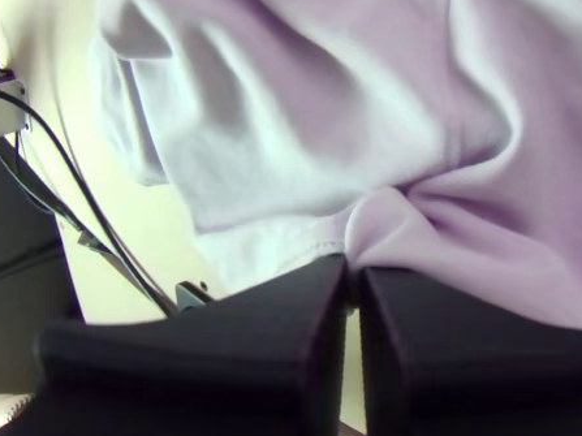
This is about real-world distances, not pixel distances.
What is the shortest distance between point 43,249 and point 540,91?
1408mm

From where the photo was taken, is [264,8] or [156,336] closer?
[156,336]

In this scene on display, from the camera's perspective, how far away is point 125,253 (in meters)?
0.35

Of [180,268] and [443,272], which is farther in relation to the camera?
[180,268]

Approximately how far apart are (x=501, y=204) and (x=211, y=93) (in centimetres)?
9.0

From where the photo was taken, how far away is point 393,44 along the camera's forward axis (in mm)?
108

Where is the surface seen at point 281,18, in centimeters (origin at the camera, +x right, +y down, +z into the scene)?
(-0.4, -5.6, 11.9)

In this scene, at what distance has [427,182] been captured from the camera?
11.1 centimetres

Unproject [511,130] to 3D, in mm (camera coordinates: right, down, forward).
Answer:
(57, -22, 104)

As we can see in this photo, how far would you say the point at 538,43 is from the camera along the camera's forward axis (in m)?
0.10

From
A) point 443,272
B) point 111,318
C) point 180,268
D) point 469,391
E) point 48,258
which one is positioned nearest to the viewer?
point 469,391

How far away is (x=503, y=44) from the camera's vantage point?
0.319 ft

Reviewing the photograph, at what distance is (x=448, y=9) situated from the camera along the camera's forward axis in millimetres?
104

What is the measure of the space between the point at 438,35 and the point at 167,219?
0.695 feet

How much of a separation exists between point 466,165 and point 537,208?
26mm

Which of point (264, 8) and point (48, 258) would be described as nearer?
point (264, 8)

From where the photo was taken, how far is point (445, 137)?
10.7 cm

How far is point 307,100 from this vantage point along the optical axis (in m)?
0.12

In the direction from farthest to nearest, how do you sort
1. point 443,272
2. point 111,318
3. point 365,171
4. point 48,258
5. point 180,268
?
point 48,258 → point 111,318 → point 180,268 → point 365,171 → point 443,272

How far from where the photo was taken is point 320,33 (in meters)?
0.11

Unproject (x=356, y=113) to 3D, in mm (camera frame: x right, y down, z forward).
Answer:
(17, -28, 118)

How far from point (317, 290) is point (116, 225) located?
0.30 meters
